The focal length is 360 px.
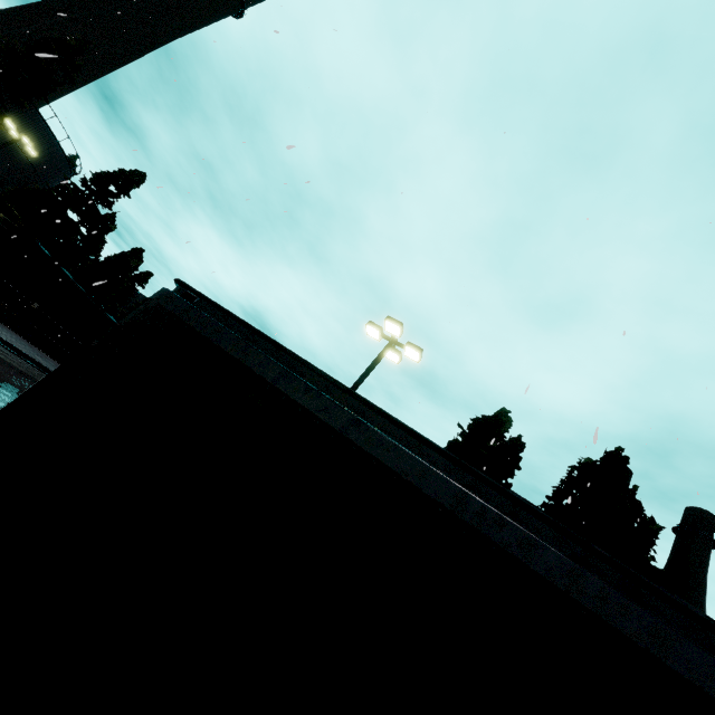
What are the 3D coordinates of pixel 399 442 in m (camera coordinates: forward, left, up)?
(1.62, -0.19, -0.39)

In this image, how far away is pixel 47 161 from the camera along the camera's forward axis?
1348 inches

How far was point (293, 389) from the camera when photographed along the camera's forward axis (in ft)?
5.77

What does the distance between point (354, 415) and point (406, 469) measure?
1.11 feet

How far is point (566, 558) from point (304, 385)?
1266mm

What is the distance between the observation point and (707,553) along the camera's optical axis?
33781 millimetres

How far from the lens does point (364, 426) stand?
1624 millimetres

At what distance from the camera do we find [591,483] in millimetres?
15570

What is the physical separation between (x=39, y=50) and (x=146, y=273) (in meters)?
43.0

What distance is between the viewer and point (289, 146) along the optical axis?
2.78 metres

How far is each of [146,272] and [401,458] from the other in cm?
7866

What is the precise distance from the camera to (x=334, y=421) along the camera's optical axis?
5.41ft

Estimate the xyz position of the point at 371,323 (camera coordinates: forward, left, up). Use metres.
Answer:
(13.79, -0.54, 1.31)

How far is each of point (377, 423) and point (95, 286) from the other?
63165mm

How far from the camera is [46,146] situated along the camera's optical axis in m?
33.2

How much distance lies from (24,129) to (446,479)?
46.5 metres

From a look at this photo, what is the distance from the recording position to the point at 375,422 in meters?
1.68

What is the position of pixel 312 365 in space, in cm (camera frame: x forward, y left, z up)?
(182, 23, -4)
